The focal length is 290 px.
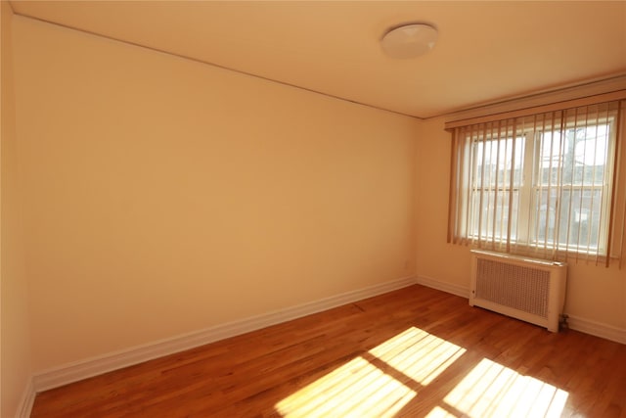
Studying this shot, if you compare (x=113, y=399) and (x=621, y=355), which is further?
(x=621, y=355)

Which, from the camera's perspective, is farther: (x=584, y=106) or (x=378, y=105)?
(x=378, y=105)

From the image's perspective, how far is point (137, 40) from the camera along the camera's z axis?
215cm

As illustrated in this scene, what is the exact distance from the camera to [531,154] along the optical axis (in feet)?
10.5

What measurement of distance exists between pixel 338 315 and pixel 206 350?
1.42 meters

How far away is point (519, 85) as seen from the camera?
9.45 feet

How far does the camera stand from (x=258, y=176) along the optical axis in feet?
9.30

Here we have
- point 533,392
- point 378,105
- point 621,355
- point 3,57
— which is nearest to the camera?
point 3,57

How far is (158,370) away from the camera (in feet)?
7.25

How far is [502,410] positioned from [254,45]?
3.02 metres

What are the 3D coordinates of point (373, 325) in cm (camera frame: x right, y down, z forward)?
(62, 120, 303)

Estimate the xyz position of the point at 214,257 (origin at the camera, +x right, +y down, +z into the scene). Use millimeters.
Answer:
(-881, 438, 2627)

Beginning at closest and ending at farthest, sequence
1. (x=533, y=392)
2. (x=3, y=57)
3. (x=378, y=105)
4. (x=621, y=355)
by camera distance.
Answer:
(x=3, y=57), (x=533, y=392), (x=621, y=355), (x=378, y=105)

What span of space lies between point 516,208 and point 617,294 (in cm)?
113

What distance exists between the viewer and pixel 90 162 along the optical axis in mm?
2074

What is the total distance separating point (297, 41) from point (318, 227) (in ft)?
6.10

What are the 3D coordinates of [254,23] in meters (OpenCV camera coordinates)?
(-0.39, -1.23, 1.94)

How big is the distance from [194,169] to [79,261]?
104 cm

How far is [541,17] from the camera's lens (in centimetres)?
178

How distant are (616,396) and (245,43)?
11.7ft

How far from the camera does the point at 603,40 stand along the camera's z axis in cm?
204

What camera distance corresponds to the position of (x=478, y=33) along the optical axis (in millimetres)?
1984
